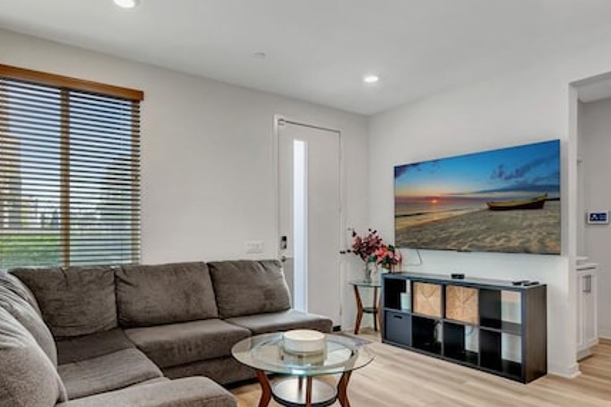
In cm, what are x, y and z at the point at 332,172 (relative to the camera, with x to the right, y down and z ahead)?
(31, -34, 477)

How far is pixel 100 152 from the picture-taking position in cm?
325

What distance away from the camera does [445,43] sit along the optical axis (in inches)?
129

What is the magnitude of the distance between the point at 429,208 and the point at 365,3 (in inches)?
88.1

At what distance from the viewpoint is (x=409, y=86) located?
4.19 m

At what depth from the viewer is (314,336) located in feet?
7.49

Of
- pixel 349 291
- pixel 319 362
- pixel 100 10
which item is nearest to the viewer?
pixel 319 362

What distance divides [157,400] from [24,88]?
2773 mm

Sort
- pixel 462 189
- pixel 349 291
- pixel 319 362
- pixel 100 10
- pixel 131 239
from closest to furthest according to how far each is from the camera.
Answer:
pixel 319 362, pixel 100 10, pixel 131 239, pixel 462 189, pixel 349 291

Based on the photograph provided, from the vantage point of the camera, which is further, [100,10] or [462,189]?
[462,189]

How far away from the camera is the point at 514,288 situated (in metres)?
3.24

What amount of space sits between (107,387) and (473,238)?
3.29 metres

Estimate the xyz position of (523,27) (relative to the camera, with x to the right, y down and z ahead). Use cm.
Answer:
(155, -124, 307)

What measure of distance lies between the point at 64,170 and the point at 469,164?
3.53m

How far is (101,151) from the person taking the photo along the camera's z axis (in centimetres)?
326

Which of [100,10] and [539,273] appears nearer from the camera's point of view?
[100,10]

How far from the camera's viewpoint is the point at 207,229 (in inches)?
147

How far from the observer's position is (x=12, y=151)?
288 cm

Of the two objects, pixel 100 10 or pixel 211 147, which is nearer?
pixel 100 10

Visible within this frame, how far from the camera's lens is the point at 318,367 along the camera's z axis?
1.99 m

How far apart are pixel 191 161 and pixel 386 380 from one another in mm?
2545

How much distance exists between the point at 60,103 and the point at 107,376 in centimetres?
223

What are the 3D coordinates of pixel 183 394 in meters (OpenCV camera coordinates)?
(-0.44, 0.69, 1.37)
